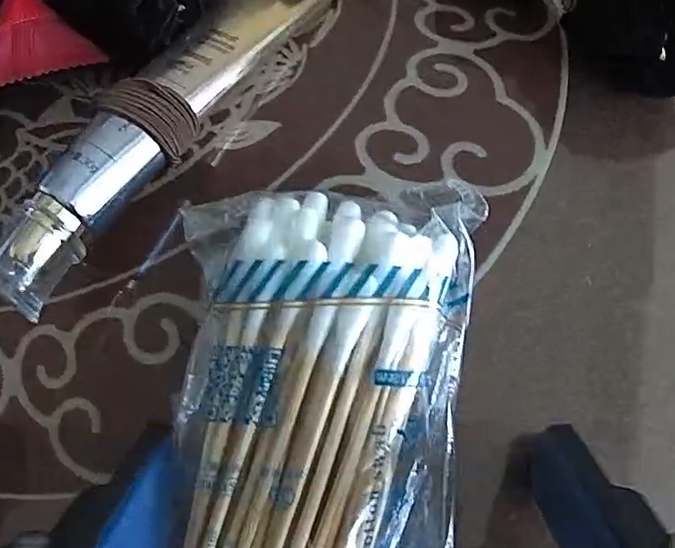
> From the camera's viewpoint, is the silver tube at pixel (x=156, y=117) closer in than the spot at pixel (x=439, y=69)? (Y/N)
Y
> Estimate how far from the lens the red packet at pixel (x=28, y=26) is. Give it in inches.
5.7 in
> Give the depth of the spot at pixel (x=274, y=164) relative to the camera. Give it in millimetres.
152 mm
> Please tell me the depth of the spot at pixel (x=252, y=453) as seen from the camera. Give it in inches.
4.2 in
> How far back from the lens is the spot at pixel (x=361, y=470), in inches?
4.2 in
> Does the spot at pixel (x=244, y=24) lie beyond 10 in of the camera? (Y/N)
N
